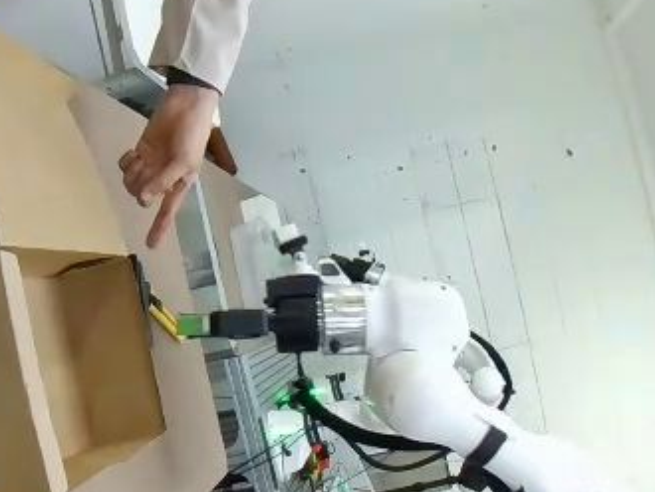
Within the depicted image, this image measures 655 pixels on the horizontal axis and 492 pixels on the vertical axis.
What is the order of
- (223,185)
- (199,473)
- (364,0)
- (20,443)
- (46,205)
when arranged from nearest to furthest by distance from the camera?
(20,443), (46,205), (199,473), (223,185), (364,0)

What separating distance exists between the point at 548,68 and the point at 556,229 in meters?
0.797

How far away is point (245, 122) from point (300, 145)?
0.303 metres

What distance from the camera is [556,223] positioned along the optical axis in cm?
342.1

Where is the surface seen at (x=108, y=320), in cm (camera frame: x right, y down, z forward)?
(-21.7, 7.3, 68.8)

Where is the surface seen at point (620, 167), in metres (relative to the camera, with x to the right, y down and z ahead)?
(1.468, -0.405, 3.401)

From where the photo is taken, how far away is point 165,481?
2.803ft

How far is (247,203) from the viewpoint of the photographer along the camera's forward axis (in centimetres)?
238.9

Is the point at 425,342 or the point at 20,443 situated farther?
the point at 425,342

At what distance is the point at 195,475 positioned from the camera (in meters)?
0.965

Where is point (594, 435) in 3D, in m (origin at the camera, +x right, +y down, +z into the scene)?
(1.372, 0.936, 3.407)

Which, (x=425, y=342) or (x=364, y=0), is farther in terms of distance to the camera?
(x=364, y=0)

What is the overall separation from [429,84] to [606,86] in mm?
908

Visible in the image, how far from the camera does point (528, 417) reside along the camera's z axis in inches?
135.05

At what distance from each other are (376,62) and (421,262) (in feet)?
3.297

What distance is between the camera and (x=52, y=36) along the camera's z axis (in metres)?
2.210

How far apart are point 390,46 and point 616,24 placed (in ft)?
3.736

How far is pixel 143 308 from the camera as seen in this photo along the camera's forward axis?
0.690 m

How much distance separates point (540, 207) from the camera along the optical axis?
11.238 ft

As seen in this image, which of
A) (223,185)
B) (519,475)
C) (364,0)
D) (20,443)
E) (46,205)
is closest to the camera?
(20,443)

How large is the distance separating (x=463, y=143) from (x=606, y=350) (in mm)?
1245

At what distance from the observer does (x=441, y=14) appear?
10.991 ft

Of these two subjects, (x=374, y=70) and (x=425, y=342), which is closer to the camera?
(x=425, y=342)
